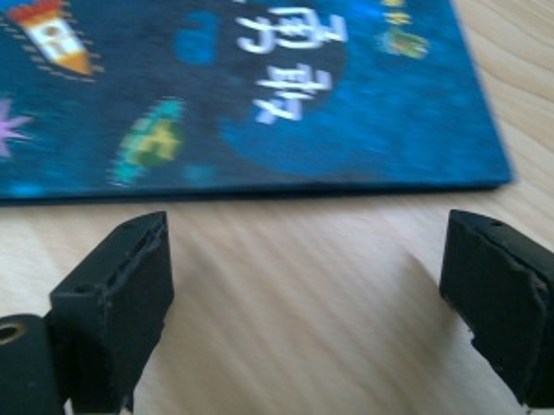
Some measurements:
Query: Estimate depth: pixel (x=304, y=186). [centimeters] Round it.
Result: 12 centimeters
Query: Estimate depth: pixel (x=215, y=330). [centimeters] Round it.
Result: 10 centimeters
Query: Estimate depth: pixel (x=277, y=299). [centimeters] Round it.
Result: 10 centimeters
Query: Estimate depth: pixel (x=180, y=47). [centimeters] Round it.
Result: 13 centimeters
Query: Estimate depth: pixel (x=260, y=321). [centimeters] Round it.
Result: 10 centimeters
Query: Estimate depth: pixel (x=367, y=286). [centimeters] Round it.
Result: 11 centimeters
